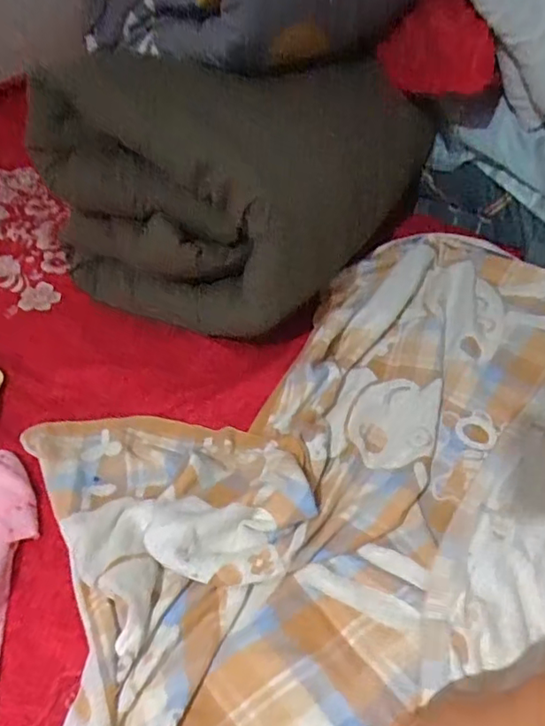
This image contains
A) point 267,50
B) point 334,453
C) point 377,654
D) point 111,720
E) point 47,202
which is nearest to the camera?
point 111,720

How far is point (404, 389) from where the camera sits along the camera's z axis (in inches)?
30.53

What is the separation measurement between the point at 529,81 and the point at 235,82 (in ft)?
1.308

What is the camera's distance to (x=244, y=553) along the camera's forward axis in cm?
59.9

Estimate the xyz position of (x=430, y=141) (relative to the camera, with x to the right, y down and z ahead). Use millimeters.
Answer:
(247, -345, 938)

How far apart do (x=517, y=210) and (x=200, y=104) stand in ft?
1.650

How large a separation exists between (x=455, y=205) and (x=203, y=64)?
0.447m

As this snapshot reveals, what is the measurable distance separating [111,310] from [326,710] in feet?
2.000

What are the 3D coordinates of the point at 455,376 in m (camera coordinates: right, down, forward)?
(0.237, 0.017, 0.774)

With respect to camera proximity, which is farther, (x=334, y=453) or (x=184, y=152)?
(x=184, y=152)

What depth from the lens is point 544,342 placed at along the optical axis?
32.49 inches

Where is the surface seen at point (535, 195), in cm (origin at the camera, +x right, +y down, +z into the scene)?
(38.2, -24.2, 86.8)

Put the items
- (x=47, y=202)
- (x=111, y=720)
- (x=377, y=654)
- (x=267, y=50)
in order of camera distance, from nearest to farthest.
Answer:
(x=111, y=720) < (x=377, y=654) < (x=267, y=50) < (x=47, y=202)

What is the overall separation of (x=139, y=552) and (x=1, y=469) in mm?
198

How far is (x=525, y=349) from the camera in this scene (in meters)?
0.825

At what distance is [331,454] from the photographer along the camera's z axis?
0.718m

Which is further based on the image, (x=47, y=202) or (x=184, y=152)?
(x=47, y=202)

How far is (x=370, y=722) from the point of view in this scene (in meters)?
0.534

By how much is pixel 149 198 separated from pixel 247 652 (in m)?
0.534

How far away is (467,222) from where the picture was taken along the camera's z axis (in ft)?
3.176

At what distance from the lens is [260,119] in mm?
896

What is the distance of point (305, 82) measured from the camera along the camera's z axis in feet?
2.706

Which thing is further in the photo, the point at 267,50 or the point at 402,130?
the point at 402,130
